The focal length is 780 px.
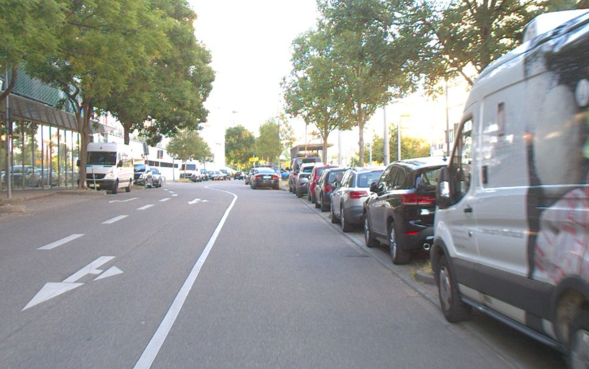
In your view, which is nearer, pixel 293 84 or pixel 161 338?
pixel 161 338

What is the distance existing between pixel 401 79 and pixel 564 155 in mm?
7335

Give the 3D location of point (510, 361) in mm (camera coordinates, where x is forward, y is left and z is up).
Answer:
(6522, -1773, -1385)

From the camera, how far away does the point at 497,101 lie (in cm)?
643

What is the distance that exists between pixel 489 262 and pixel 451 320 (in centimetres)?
161

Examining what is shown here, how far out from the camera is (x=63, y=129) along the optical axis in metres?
48.0

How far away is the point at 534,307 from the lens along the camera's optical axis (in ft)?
18.9

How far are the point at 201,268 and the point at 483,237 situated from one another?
603 centimetres

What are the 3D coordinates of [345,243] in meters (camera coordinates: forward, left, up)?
(16.12, -1.05, -1.15)

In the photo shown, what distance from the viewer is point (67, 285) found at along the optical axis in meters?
9.95

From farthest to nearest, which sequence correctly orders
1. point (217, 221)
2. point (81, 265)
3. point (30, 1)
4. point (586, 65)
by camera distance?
1. point (217, 221)
2. point (30, 1)
3. point (81, 265)
4. point (586, 65)

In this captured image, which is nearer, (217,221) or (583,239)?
(583,239)

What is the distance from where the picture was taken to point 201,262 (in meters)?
12.7

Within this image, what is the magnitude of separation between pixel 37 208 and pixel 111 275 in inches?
635

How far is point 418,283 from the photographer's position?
1059 cm

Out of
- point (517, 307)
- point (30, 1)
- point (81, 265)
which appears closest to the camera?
point (517, 307)

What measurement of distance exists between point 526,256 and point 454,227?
2.00 meters

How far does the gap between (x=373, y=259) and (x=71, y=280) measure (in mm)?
5273

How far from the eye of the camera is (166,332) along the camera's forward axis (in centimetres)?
742

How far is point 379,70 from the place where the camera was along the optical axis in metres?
10.6

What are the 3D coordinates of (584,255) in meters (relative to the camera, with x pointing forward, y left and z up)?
(4.82, -1.76, -0.41)

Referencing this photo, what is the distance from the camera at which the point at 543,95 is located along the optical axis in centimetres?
538

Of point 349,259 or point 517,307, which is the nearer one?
point 517,307
